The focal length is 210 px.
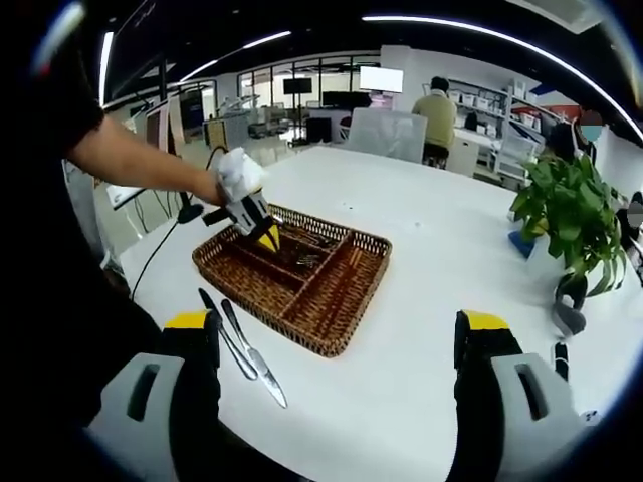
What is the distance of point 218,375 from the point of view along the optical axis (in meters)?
0.22

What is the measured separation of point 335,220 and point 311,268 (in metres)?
0.20

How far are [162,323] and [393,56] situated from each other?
5731 mm

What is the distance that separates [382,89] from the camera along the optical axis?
257.8 centimetres

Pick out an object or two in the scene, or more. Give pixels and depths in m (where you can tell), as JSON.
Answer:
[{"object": "long white desk", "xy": [442, 231], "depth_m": 0.554}, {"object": "leafy green potted plant", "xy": [568, 206]}, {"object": "wall-mounted screen", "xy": [381, 78], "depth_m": 2.500}]

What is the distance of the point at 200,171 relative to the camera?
1.094ft

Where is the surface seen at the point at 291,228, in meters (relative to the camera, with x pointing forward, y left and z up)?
(0.525, 0.101, -0.011)

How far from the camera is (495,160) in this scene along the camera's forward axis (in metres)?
1.83

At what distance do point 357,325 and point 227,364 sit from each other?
213mm

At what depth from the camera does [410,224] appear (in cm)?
57.2

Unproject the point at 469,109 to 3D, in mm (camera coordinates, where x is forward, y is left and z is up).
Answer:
(3427, -2993, 2492)

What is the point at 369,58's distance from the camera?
419.3cm

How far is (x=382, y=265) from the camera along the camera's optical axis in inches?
14.73

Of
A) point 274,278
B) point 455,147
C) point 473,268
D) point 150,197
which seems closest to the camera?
point 274,278

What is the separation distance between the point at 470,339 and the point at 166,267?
576mm

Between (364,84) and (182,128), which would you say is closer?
(364,84)

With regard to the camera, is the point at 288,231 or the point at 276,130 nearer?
the point at 288,231

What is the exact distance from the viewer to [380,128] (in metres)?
1.11
